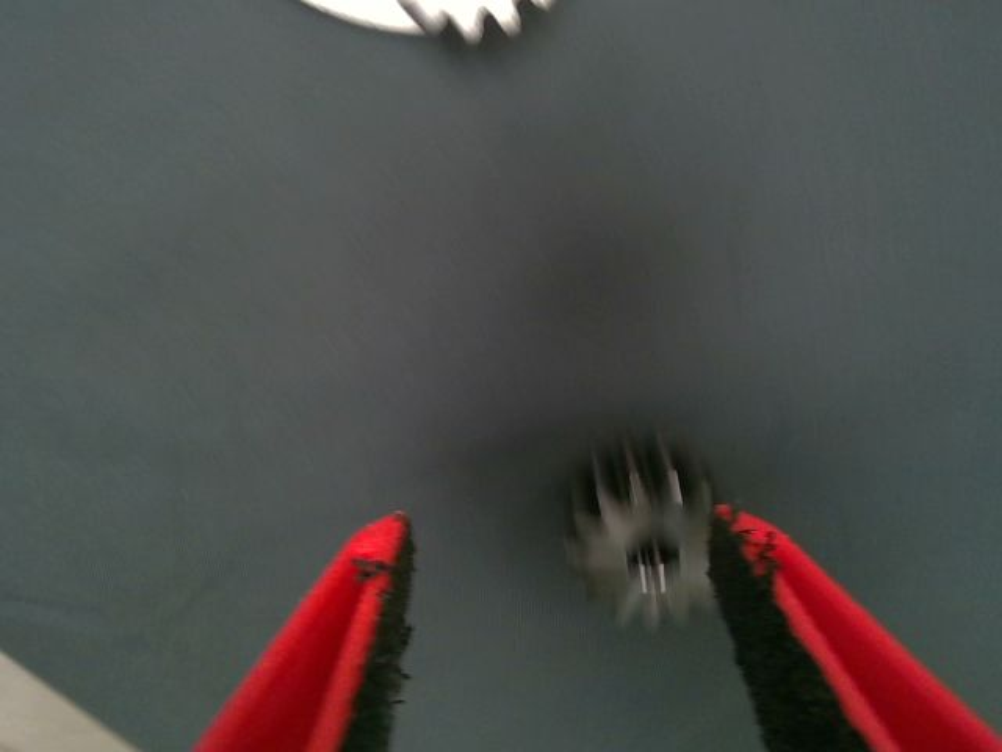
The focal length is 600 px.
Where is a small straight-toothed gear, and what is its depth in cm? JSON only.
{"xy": [642, 502], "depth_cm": 17.8}
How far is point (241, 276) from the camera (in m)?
0.172
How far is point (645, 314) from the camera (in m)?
0.174
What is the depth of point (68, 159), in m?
0.161
